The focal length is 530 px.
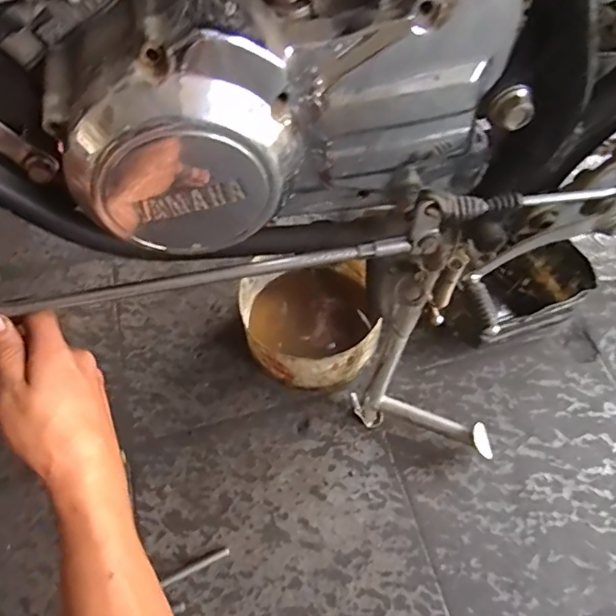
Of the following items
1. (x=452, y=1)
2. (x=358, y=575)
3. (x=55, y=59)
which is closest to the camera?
(x=452, y=1)

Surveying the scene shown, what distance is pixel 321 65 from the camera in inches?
10.88

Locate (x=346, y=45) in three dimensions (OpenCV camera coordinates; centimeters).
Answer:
(2.0, -13.4, 27.1)

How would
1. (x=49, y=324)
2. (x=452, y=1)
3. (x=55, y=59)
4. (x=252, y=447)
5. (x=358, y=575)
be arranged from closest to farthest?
(x=452, y=1) → (x=55, y=59) → (x=49, y=324) → (x=358, y=575) → (x=252, y=447)

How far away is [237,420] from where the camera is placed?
0.638m

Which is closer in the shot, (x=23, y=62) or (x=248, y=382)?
(x=23, y=62)

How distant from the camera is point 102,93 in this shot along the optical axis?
259mm

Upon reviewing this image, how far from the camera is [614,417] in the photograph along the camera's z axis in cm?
62.9

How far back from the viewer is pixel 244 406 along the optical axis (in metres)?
0.647

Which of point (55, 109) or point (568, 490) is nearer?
point (55, 109)

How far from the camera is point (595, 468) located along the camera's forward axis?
596 mm

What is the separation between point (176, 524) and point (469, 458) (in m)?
0.340

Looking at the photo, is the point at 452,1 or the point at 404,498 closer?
the point at 452,1

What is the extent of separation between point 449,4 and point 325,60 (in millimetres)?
66

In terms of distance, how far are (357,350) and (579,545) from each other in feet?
1.023

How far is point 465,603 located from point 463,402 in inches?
8.55

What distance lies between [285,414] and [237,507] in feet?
0.395

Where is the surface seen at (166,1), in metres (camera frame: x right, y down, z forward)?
(-0.069, -0.150, 0.259)

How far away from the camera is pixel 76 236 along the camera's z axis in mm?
367

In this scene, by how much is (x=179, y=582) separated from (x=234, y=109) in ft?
1.589

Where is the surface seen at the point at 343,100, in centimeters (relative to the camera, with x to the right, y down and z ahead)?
(1.9, -11.1, 28.4)

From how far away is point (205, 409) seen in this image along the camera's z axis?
649 millimetres

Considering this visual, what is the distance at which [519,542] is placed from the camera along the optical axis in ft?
1.825
